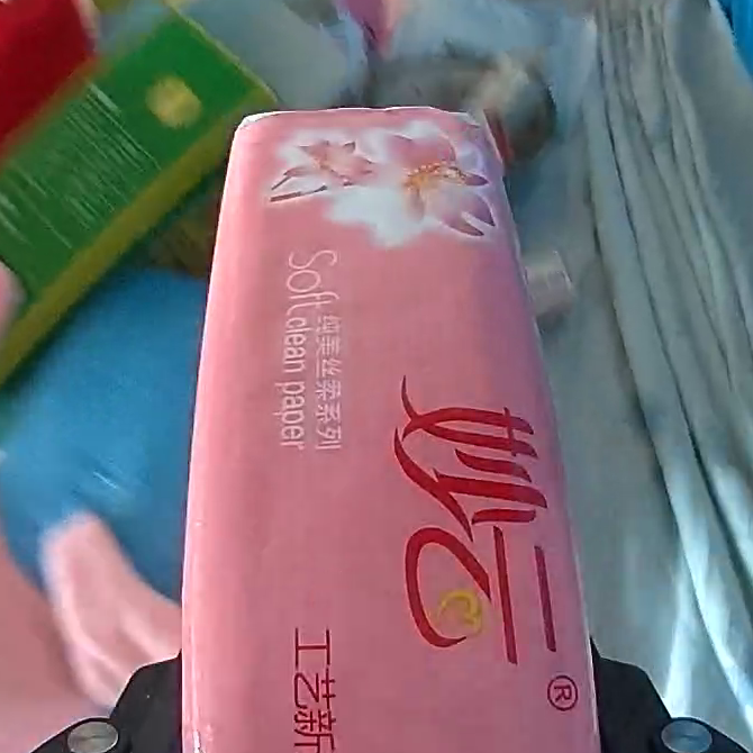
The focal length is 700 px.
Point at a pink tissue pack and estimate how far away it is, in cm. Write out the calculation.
Position in the image: (382, 488)
Edge pixels: (187, 505), (562, 475)
Size in pixels = sqrt((562 - 187)^2 + (505 - 475)^2) = 376 px
True size: about 4.8 cm
Depth = focal length * true size / size in pixels = 700 * 4.8 / 376 = 8.9 cm
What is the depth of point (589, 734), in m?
0.07
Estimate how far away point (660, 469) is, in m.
0.24
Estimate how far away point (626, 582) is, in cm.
21.8
